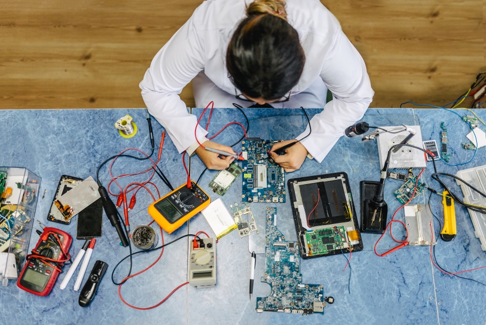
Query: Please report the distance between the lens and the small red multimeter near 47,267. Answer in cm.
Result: 101.2 centimeters.
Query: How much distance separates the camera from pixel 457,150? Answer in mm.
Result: 1162 millimeters.
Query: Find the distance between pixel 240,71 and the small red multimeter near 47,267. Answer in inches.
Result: roughly 28.9 inches
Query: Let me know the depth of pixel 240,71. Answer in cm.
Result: Roughly 79.4 centimeters from the viewpoint.
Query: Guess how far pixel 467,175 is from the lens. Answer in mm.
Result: That's 1107 millimeters.
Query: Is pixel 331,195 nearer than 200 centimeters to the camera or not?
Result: yes
